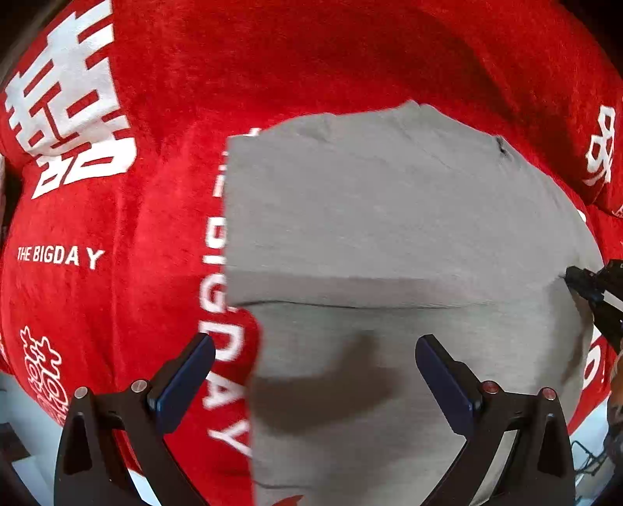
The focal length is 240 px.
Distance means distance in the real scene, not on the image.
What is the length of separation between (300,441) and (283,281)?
0.105 meters

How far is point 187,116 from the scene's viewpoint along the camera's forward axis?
21.8 cm

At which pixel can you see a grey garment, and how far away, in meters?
(389, 214), 0.161 meters

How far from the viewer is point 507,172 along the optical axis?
0.585ft

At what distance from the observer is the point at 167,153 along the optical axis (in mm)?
222

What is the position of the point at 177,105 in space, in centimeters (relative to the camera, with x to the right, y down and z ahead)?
(-16.1, -18.9, 20.4)

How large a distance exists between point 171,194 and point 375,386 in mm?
242

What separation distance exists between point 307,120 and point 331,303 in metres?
0.163

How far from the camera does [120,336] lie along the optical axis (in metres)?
0.166

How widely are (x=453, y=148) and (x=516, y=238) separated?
10.3cm

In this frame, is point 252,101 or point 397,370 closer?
point 397,370

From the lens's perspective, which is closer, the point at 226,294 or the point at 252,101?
the point at 226,294

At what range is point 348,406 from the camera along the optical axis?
12.8cm

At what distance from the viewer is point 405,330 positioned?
13.8 centimetres

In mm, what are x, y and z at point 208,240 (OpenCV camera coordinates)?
(-84, -20, 180)

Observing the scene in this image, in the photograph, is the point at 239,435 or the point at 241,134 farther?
the point at 241,134

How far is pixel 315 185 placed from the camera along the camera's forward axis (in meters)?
0.168

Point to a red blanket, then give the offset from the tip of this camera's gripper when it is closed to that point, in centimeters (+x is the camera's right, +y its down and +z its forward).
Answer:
(156,234), offset (-14.8, -6.4, 6.1)

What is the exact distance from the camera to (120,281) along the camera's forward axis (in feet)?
0.596
